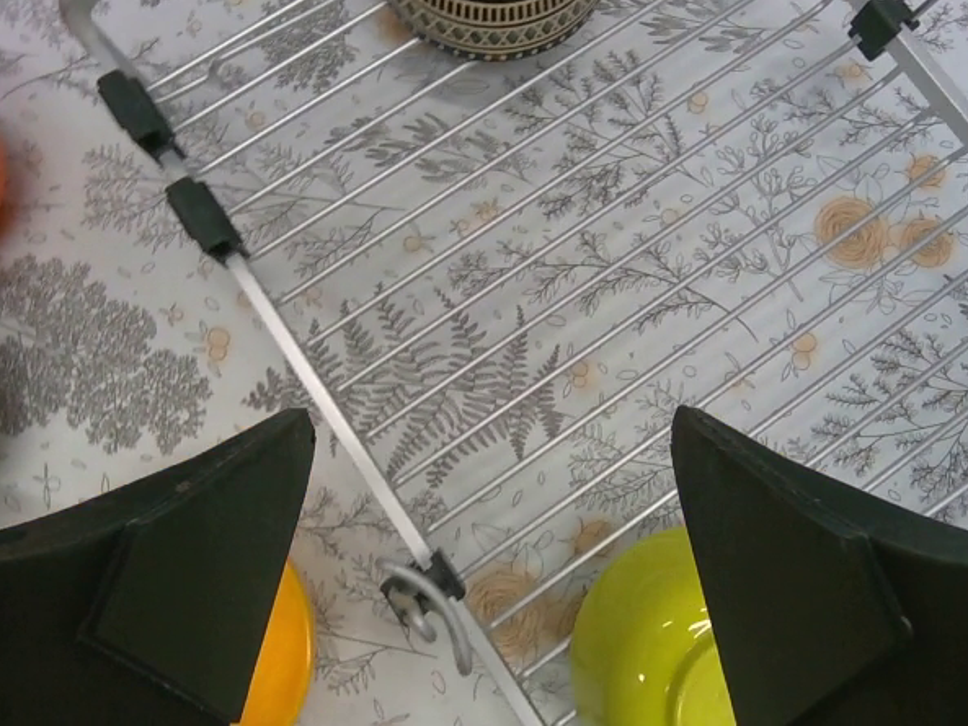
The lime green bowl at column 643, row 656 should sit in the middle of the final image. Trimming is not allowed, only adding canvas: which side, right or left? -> Right
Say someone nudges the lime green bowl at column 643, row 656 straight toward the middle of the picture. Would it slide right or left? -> Left
